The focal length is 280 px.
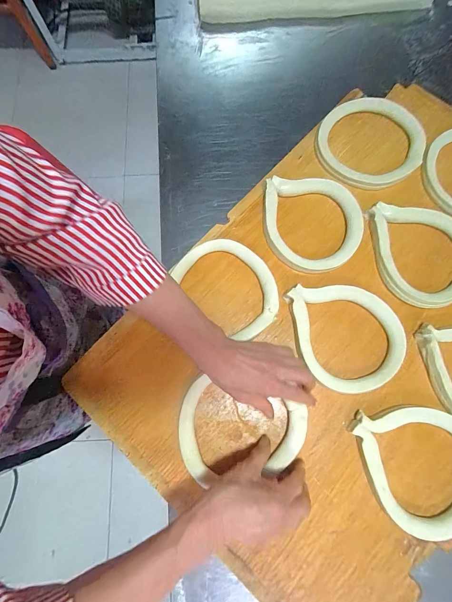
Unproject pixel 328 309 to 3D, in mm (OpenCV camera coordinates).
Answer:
(158, 13, 436)

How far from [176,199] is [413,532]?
0.580 m

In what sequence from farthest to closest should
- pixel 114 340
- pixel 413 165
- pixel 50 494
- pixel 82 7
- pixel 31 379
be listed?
1. pixel 82 7
2. pixel 50 494
3. pixel 413 165
4. pixel 114 340
5. pixel 31 379

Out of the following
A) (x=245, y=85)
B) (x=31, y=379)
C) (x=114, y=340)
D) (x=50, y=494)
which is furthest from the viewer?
(x=50, y=494)

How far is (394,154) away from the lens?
19.69 inches

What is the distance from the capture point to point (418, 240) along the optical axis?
0.461m

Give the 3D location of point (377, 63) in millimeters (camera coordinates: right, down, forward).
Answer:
(326, -510, 608)

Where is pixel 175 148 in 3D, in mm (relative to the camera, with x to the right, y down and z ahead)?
(-90, -272, 504)

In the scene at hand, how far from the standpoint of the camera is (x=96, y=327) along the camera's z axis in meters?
0.562

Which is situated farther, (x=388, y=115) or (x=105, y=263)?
(x=388, y=115)

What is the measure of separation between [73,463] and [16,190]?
47.86 inches

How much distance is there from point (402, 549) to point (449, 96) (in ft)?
2.538

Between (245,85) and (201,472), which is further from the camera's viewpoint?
(245,85)

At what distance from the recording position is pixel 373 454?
0.379 meters

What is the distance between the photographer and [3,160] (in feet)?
0.639

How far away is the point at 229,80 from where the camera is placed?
0.561 m

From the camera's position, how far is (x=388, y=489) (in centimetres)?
37.2

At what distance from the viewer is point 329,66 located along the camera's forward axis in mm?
610

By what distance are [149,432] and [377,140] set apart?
2.030 feet

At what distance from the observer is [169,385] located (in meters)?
0.409

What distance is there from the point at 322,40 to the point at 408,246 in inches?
18.85

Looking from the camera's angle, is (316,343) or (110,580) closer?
(110,580)

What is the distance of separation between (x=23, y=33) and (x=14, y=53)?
1.155 ft
